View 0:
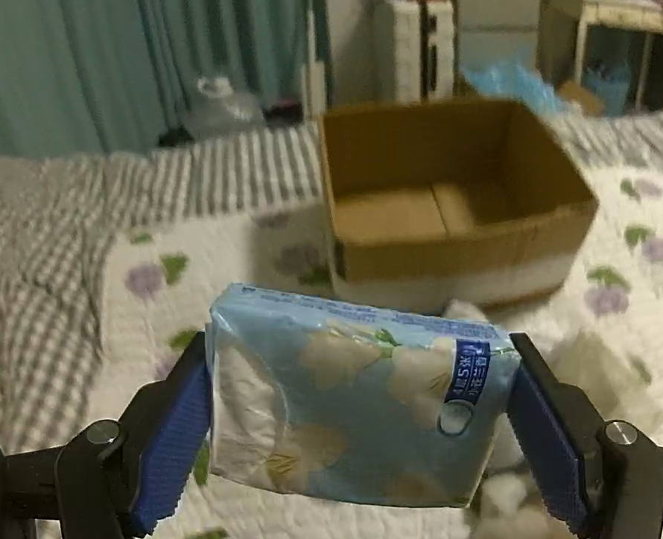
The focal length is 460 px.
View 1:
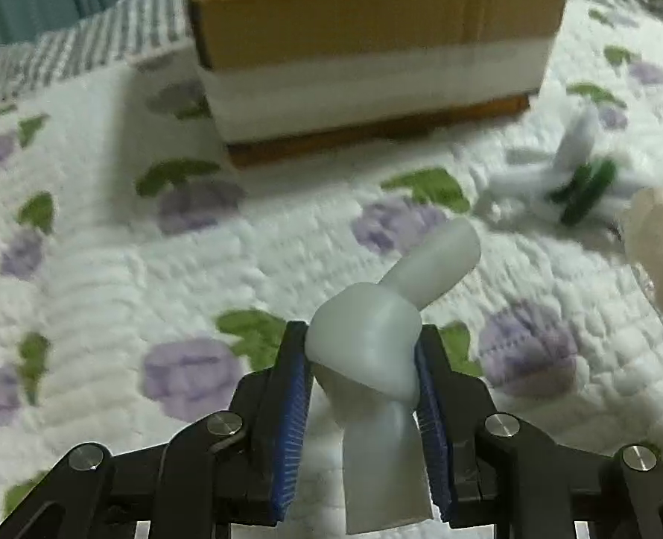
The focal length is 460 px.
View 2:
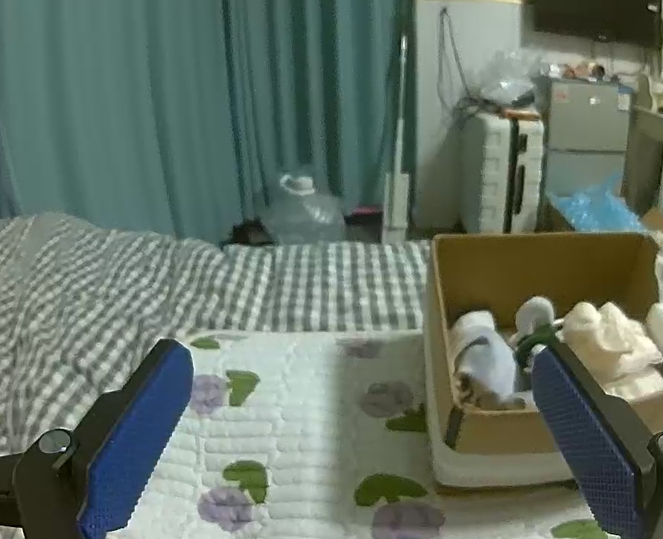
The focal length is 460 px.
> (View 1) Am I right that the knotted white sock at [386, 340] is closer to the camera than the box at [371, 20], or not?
yes
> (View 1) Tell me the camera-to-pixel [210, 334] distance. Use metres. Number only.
0.204
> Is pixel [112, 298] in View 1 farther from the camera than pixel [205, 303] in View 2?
no
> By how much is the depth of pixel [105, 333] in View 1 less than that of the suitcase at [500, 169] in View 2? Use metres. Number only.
1.540
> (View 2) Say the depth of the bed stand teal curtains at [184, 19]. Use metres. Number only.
1.559
